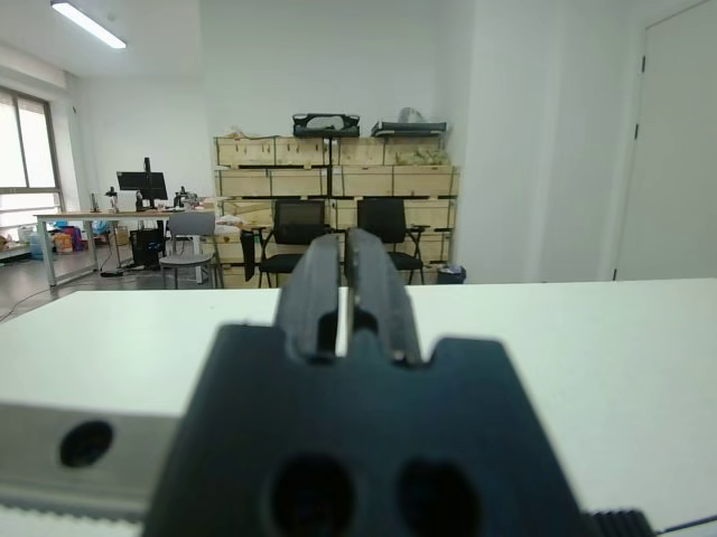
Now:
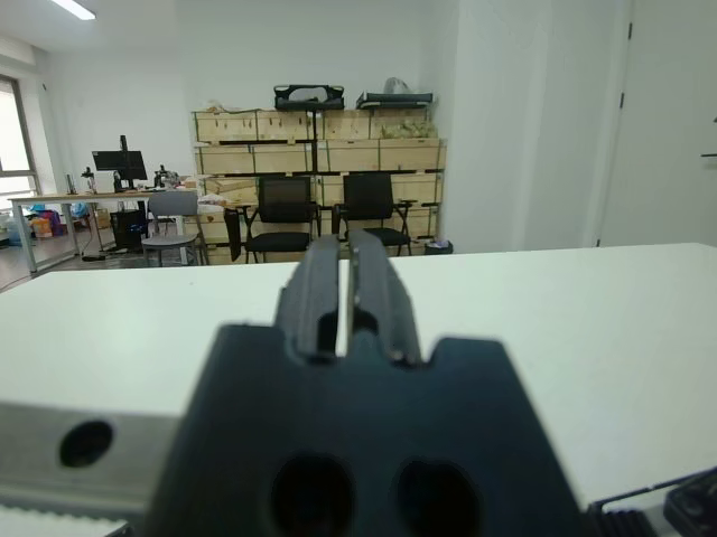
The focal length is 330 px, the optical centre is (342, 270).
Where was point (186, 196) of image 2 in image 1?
[204, 216]
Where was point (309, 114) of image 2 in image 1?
[326, 141]
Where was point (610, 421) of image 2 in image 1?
[627, 464]
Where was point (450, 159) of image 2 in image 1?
[464, 186]
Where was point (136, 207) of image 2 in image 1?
[155, 226]
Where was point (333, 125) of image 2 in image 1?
[348, 152]
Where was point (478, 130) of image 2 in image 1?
[492, 158]
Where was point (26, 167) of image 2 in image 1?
[52, 184]
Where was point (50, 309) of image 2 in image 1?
[75, 327]
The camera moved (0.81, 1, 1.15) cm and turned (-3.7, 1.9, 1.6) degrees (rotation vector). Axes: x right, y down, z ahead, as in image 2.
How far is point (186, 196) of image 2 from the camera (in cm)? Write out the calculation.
In image 1: (204, 216)
Lens distortion: small
Corrected for the turn = (204, 216) rotated by (3.7, -1.9, -1.6) degrees = (187, 197)
Shift in x = 187 - 186 = 1 px, too small to triangulate
Estimated depth ~ 264.3 cm
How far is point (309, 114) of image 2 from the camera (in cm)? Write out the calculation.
In image 1: (326, 141)
Lens distortion: small
Corrected for the turn = (326, 141) rotated by (3.7, -1.9, -1.6) degrees = (310, 116)
Shift in y = 116 - 114 = 2 px, too small to triangulate
Estimated depth ~ 305.6 cm
